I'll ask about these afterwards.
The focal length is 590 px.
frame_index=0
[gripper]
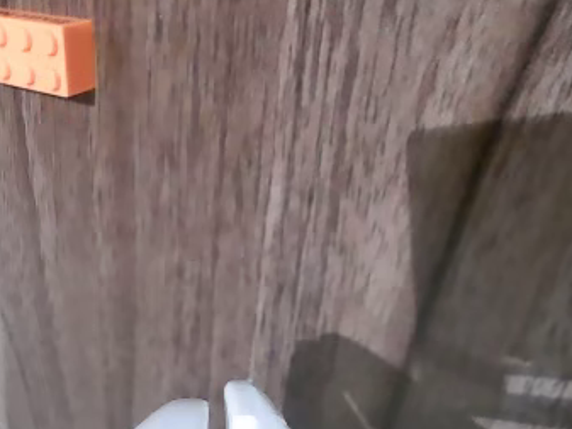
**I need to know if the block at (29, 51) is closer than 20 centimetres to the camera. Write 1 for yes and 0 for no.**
1

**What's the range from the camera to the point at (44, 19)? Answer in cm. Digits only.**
13.5

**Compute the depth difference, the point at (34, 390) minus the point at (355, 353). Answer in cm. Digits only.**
6.4

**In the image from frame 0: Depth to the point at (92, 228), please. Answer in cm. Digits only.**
15.9

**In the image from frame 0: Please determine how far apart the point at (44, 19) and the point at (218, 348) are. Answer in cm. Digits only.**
9.5

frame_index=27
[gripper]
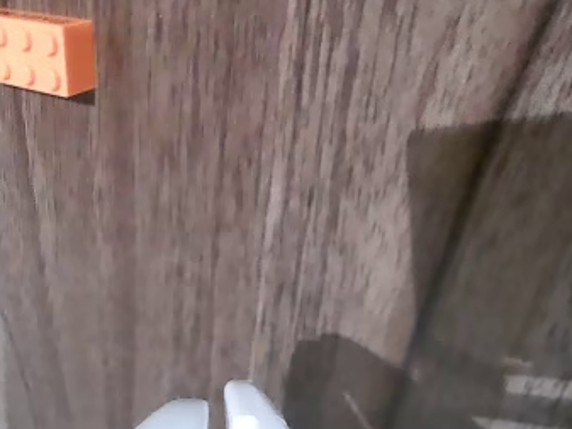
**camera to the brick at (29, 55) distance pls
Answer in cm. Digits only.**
13.2

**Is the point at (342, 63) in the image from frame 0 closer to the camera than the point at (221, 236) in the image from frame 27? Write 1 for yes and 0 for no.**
1

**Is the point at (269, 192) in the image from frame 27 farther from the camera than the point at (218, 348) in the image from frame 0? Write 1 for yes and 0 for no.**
0

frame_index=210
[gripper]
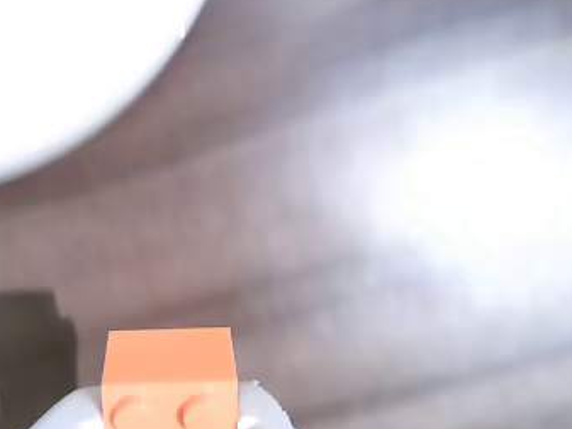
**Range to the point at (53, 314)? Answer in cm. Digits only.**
17.3

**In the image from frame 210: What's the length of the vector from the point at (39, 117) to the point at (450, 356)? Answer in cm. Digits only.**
13.8

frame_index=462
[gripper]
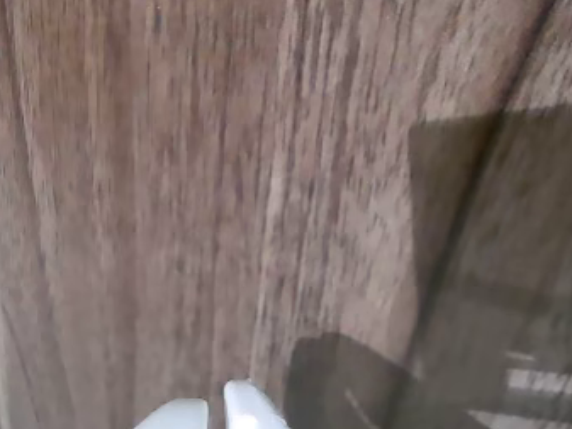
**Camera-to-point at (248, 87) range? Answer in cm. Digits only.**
12.4

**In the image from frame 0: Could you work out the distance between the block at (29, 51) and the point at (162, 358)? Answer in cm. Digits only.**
9.1

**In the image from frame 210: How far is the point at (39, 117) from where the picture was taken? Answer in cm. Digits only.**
15.7

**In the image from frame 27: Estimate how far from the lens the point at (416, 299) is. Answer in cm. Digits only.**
12.7

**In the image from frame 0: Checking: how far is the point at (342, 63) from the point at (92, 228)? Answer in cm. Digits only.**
8.5

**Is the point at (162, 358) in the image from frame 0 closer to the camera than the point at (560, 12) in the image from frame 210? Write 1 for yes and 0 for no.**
1

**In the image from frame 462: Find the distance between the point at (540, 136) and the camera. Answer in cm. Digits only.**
10.7

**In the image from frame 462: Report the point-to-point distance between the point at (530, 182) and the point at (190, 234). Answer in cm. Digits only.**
7.2

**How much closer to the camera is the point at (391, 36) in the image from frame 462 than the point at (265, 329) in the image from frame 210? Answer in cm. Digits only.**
7.3

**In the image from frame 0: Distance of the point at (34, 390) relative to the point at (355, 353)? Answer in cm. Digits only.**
12.7

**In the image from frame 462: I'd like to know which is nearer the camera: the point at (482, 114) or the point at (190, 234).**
point at (482, 114)

